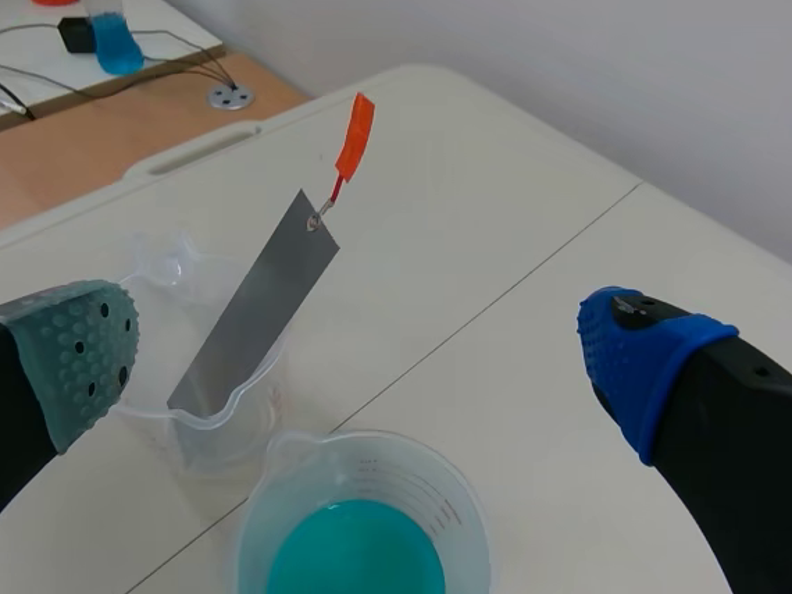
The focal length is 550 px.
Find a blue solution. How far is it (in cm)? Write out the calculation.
Location: (359, 566)
Opposite edges: (273, 565), (441, 565)
Span in the image = 441 − 273 = 168 px
Actual span ≈ 7.8 cm
Distance = focal length × actual span ÷ span in the image = 550 × 7.8 ÷ 168 = 25.5 cm
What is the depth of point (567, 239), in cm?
44.9
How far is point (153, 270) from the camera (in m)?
0.334
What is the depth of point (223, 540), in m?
0.279
